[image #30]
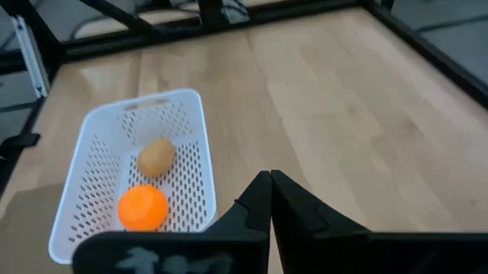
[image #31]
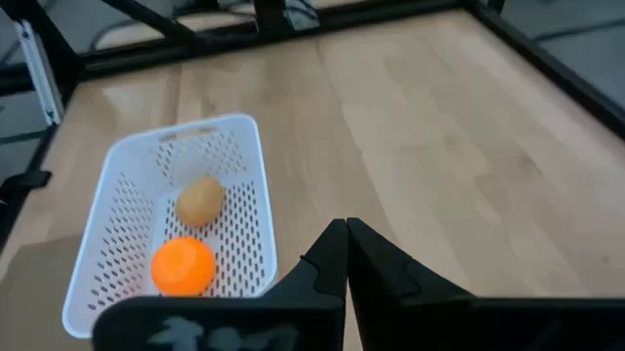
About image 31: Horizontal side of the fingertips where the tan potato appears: left
